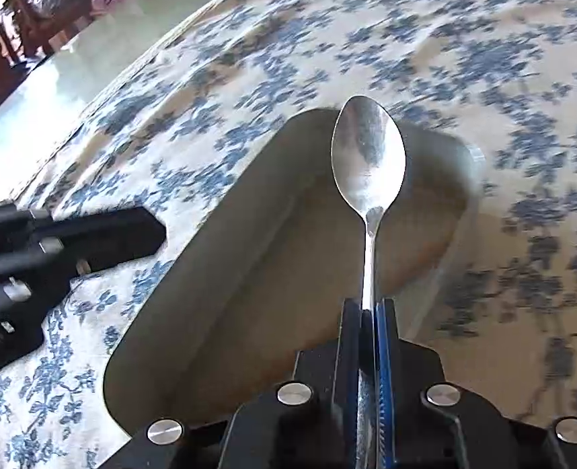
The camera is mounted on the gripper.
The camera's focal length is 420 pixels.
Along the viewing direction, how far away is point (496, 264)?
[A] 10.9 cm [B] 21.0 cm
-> B
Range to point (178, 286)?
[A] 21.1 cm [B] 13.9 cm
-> A
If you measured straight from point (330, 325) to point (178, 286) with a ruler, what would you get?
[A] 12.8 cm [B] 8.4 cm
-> B
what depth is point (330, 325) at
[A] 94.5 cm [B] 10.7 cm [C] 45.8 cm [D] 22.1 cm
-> D
